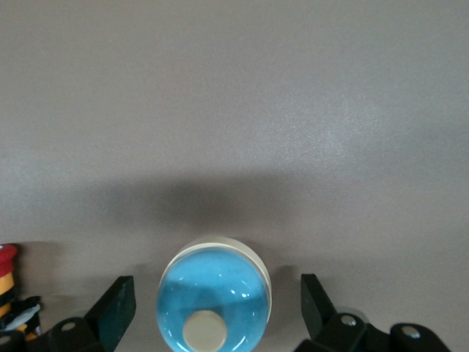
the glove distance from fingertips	No glove in view.
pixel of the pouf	Not in the image.
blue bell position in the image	215,299
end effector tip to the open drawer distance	Not in view.
